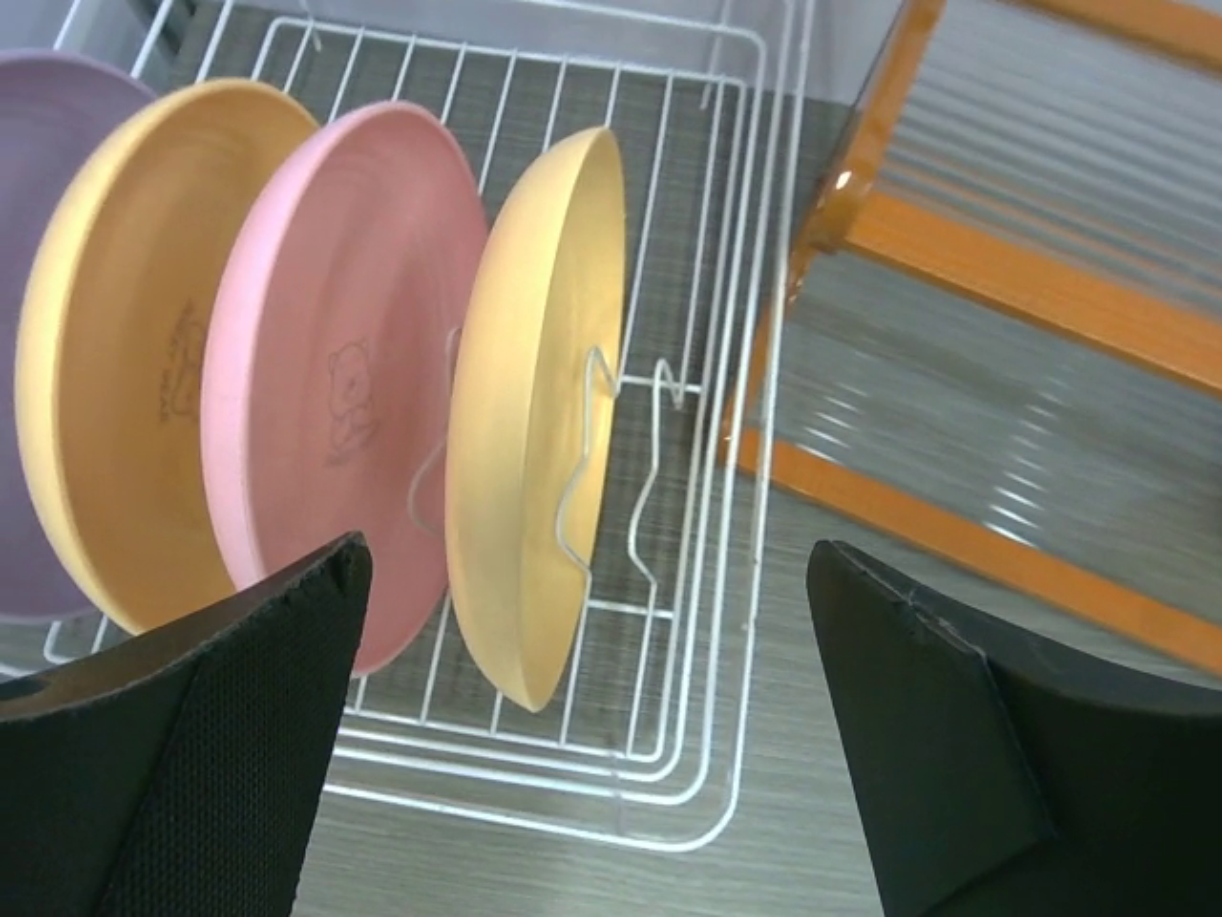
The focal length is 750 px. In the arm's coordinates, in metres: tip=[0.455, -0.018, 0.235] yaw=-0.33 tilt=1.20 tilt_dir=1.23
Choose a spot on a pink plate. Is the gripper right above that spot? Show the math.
Pink plate: pixel (350, 272)
Where the gripper would land: (590, 647)
Offset right in the image ≈ -0.084 m
Offset up in the image ≈ 0.116 m
Image right, in the arm's axes = (cos(yaw), sin(yaw)) = (cos(-0.33), sin(-0.33)) = (0.946, -0.324)
Image up, in the arm's axes = (-sin(yaw), cos(yaw)) = (0.324, 0.946)
Move = offset right * image right + offset up * image up = -0.084 * (0.946, -0.324) + 0.116 * (0.324, 0.946) = (-0.042, 0.137) m
Goal = tip + move = (0.455, -0.018) + (-0.042, 0.137) = (0.413, 0.119) m
Distance to move = sqrt((-0.042)^2 + 0.137^2) = 0.143 m
Lined up (within 0.02 m)? 0.143 >= 0.02, so no
